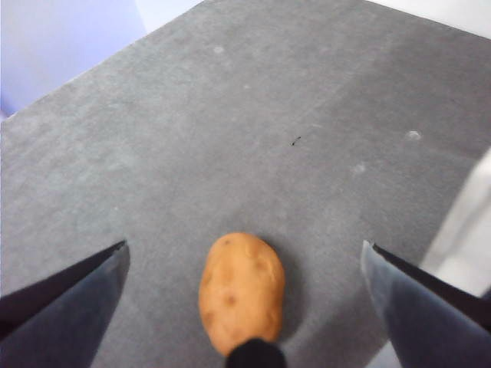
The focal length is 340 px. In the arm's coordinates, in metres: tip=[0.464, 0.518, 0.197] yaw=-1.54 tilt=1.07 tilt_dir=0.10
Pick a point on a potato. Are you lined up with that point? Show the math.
Potato: at (242, 292)
Spot straight below the gripper: (271, 342)
Gap right in the image ≈ -0.018 m
Gap up in the image ≈ 0.028 m
Image right, in the arm's axes = (cos(yaw), sin(yaw)) = (cos(-1.54), sin(-1.54)) = (0.031, -1.000)
Image up, in the arm's axes = (-sin(yaw), cos(yaw)) = (1.000, 0.031)
Move = gap right · image right + gap up · image up = -0.018 · (0.031, -1.000) + 0.028 · (1.000, 0.031) = (0.027, 0.019) m
Goal = tip + move = (0.464, 0.518) + (0.027, 0.019) = (0.491, 0.537) m
Distance to move = √(0.027² + 0.019²) = 0.033 m
Lined up (within 0.02 m)? 0.033 ≥ 0.02, so no
